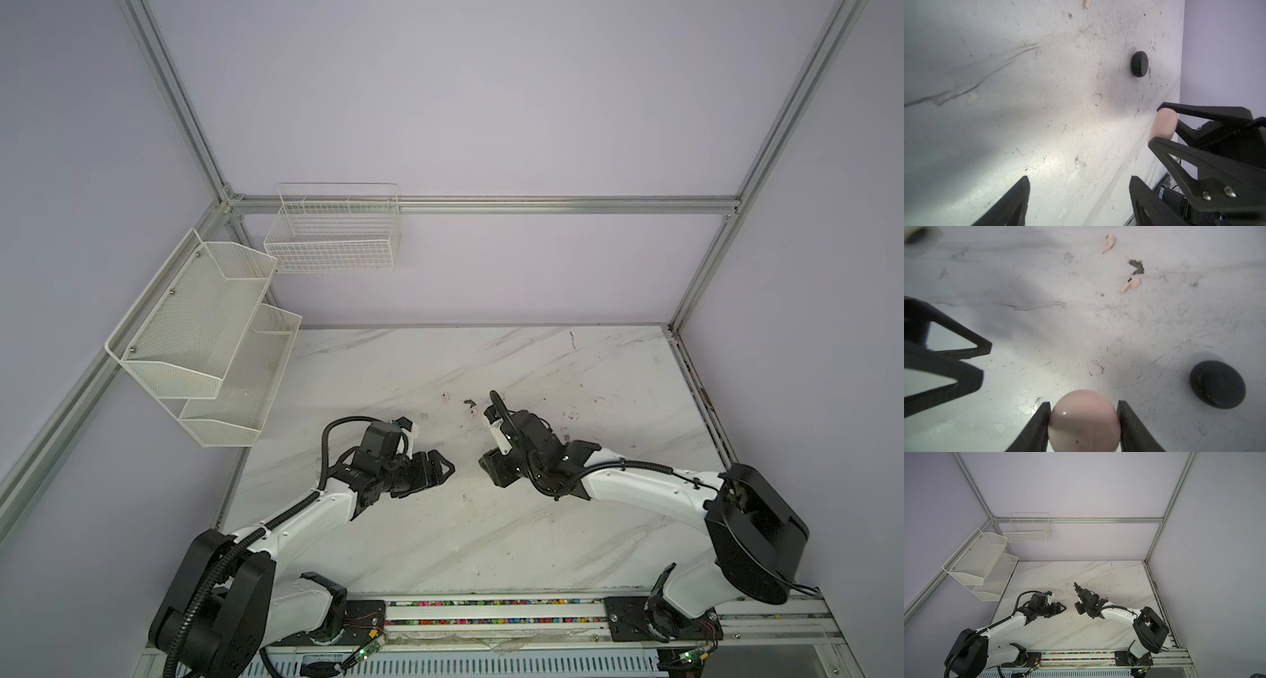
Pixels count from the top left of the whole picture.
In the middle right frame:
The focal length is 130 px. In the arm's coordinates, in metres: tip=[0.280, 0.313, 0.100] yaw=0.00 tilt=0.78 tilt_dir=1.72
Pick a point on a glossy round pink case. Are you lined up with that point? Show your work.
Glossy round pink case: pixel (1084, 421)
Spot straight below the gripper: (1083, 408)
Gap right in the picture: about 0.003 m
Gap up in the picture: about -0.002 m
Picture right, in the arm's axes = (cos(yaw), sin(yaw)) = (cos(0.00), sin(0.00)) = (1.000, 0.000)
Picture up, in the arm's axes = (-sin(yaw), cos(yaw)) = (0.000, 1.000)
Move = gap right * picture right + gap up * picture up = 0.003 * (1.000, 0.000) + (-0.002) * (0.000, 1.000) = (0.003, -0.002) m
Target = tip + move = (0.280, 0.313) + (0.003, -0.002) = (0.283, 0.311) m
Length of the move = sqrt(0.003^2 + (-0.002)^2) = 0.004 m
Lined up (within 0.02 m)? 0.004 < 0.02, so yes
